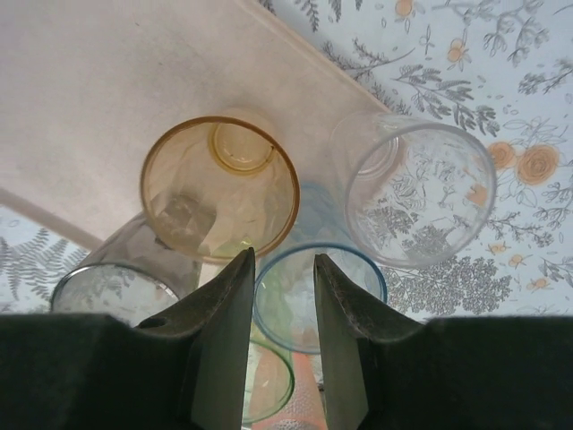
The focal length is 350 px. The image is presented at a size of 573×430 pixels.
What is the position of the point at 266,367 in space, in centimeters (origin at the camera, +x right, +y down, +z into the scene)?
(-1.5, 10.4, 23.6)

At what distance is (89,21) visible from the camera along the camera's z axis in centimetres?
27.1

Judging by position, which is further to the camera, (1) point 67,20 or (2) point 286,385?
(1) point 67,20

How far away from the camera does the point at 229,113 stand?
0.984ft

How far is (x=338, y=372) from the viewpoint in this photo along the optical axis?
0.260 feet

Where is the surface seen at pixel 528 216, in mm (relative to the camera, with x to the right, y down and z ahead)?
(244, 3, 354)

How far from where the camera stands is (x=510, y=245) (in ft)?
1.206

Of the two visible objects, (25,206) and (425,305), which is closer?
(25,206)

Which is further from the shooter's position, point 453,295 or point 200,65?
point 453,295

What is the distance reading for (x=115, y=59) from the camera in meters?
0.283

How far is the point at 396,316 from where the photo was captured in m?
0.080

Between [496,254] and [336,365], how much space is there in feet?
1.173

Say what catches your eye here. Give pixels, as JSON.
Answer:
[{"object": "tall clear glass", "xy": [421, 192]}]

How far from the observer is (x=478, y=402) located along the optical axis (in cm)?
3.0

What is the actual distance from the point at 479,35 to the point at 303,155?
0.572 ft

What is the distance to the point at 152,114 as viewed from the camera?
0.986 ft

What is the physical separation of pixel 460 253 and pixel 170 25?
34.7cm

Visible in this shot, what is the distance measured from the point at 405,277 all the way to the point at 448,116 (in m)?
0.171
